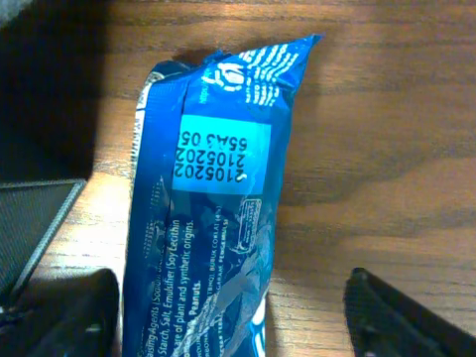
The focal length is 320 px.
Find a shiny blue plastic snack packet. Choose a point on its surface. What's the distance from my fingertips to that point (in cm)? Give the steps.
Where the fingertips would meet: at (227, 295), depth ≈ 9.5 cm
Shiny blue plastic snack packet: at (210, 198), depth ≈ 7.4 cm
Ahead = object depth − fingertip depth = 7.4 − 9.5 = -2.1 cm
Right of the fingertips ≈ -0.4 cm
Down from the fingertips ≈ -3.0 cm
Straight-line distance = √(ahead² + right² + down²) = √((-2.1)² + (-0.4)² + (-3.0)²) = 3.7 cm
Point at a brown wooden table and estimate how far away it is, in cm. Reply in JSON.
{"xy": [410, 149], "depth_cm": 11.1}
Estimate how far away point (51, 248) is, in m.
0.124
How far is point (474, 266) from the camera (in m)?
0.111
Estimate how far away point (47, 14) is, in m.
0.120
